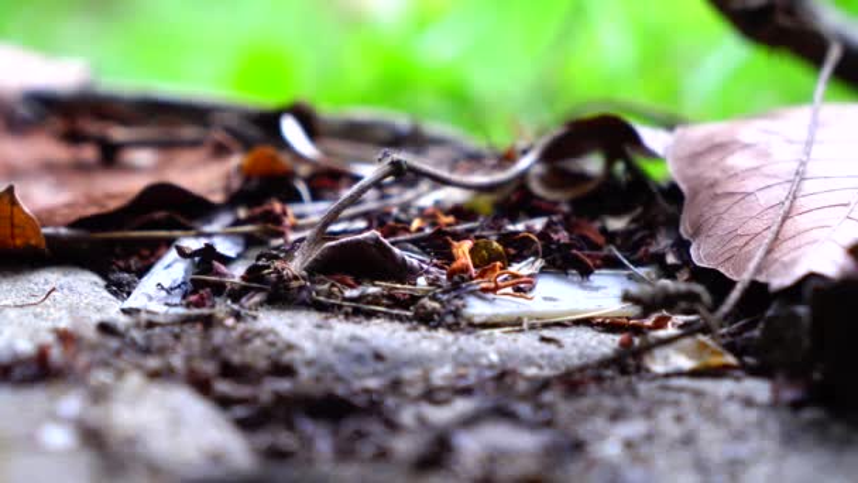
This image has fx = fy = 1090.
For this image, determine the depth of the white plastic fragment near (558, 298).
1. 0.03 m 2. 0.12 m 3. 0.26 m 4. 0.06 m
3.
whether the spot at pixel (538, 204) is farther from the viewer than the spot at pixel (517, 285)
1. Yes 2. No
1.
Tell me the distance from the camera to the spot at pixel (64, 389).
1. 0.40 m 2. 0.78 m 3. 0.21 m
3.
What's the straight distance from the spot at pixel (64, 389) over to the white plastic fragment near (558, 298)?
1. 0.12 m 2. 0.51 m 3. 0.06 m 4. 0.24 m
1.
